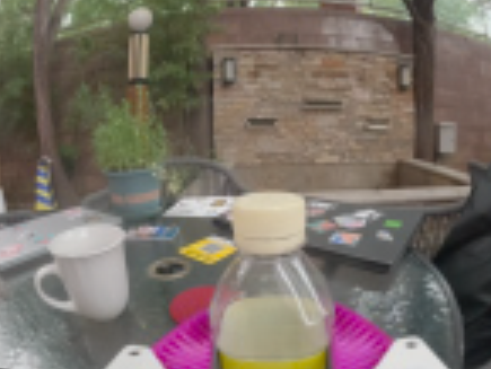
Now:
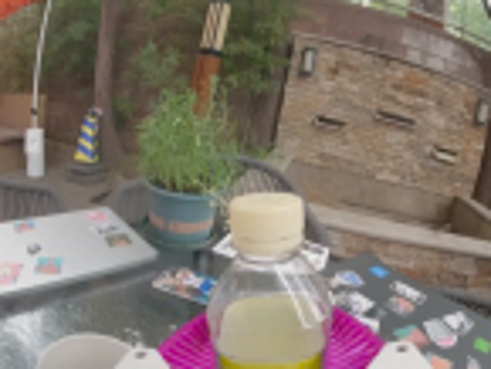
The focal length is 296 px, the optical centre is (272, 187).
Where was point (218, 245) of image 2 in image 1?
[169, 211]
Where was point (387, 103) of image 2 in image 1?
[311, 91]
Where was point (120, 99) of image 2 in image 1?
[64, 146]
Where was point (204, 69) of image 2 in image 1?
[135, 99]
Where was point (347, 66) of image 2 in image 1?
[266, 66]
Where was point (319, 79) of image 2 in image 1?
[243, 84]
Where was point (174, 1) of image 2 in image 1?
[97, 42]
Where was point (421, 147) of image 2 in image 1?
[353, 123]
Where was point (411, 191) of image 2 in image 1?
[353, 166]
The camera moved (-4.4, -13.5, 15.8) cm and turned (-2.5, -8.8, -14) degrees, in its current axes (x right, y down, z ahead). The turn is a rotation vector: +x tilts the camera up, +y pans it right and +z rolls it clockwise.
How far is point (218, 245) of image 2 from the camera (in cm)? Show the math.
Same point in image 1: (169, 211)
Lens distortion: too large to triangulate
Depth by eye ≈ 56.4 cm
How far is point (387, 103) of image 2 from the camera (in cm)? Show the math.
Same point in image 1: (311, 91)
Lens distortion: too large to triangulate
Depth by eye ≈ 297.3 cm
